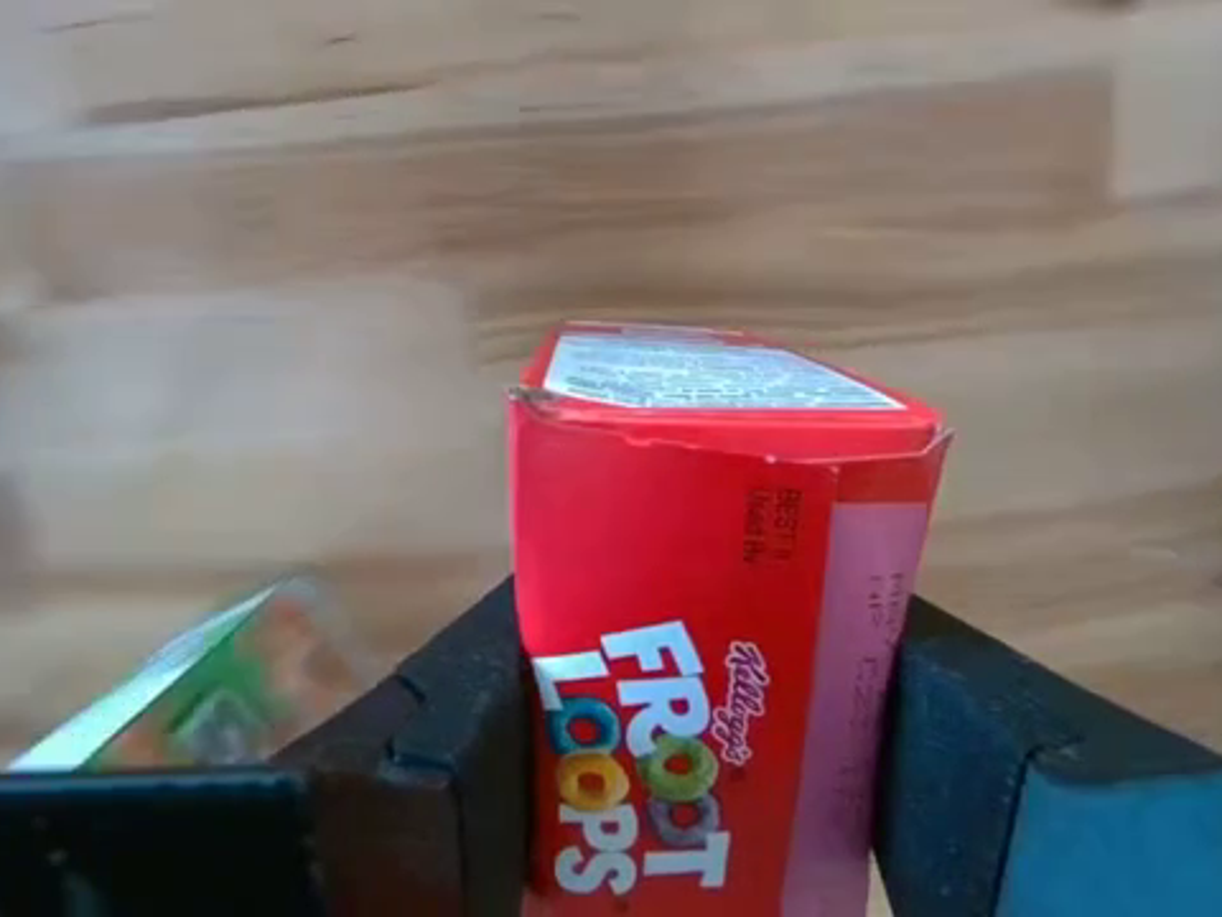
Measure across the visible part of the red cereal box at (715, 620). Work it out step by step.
Actual size ≈ 3.6 cm
Endpoints: (518, 620), (902, 620)
Apparent size = 902 − 518 = 384 px
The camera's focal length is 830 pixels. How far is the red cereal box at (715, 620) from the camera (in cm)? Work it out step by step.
Depth = focal length × actual size ÷ apparent size = 830 × 3.6 ÷ 384 = 7.8 cm
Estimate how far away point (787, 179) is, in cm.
21.7
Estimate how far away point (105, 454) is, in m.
0.24
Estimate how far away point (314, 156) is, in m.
0.22
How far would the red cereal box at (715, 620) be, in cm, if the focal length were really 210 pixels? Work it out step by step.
Depth = focal length × actual size ÷ apparent size = 210 × 3.6 ÷ 384 = 2.0 cm
